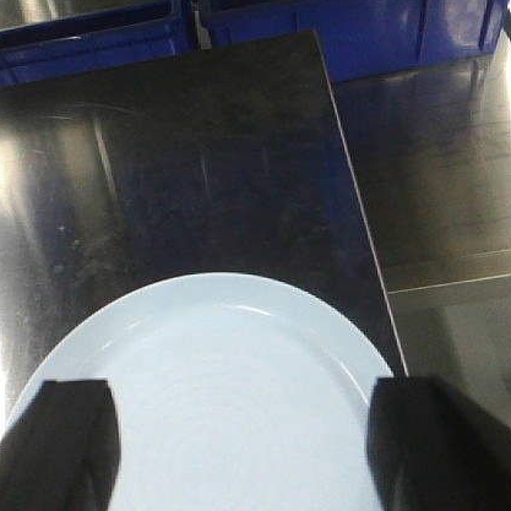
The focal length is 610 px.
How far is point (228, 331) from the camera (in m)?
0.309
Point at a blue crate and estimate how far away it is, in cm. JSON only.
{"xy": [374, 26], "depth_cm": 96.5}
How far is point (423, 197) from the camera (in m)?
0.888
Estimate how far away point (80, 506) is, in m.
0.090
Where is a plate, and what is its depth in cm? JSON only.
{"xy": [240, 380], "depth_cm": 29.3}
